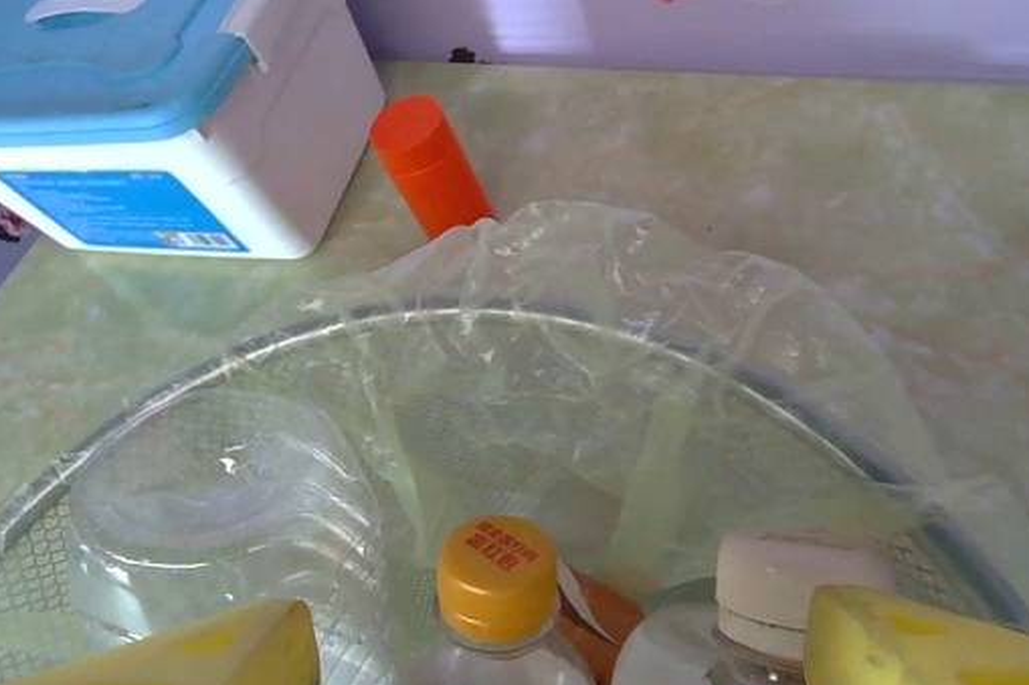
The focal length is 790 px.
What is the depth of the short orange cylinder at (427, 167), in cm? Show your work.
True size ≈ 5.1 cm
Opposite edges: (395, 184), (463, 150)
Size in the image = √((463 − 395)² + (184 − 150)²) = 76 px
Distance = focal length × true size ÷ size in the image = 790 × 5.1 ÷ 76 = 53.0 cm
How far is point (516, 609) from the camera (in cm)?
18.8
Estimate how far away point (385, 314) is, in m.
0.191
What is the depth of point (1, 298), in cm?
70.0
